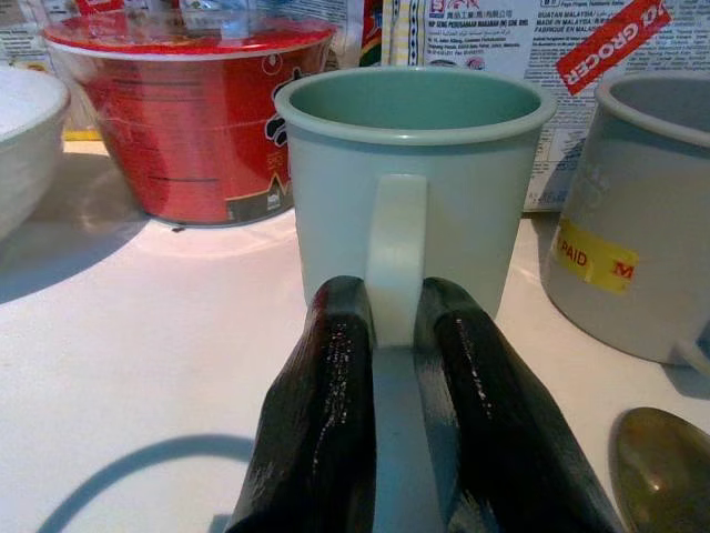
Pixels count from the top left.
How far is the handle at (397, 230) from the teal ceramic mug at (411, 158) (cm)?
roughly 2.1 centimeters
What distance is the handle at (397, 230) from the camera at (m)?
roughly 0.098 meters
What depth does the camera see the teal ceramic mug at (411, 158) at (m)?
roughly 0.108 meters
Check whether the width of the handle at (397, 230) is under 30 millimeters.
yes
